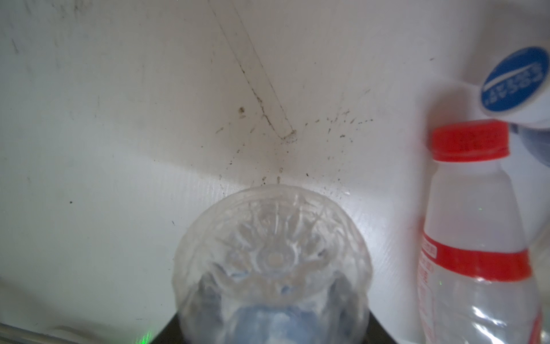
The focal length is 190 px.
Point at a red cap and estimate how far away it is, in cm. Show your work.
Location: (472, 141)
Endpoints: (469, 121), (471, 161)
Size in pixels = sqrt((471 - 469)^2 + (161 - 121)^2) = 40 px
Actual size: about 1.9 cm
Distance from the camera = focal length * actual size / size in pixels = 190 * 1.9 / 40 = 9.0 cm
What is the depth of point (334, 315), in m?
0.065
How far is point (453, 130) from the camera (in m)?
0.099
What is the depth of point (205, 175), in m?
0.137
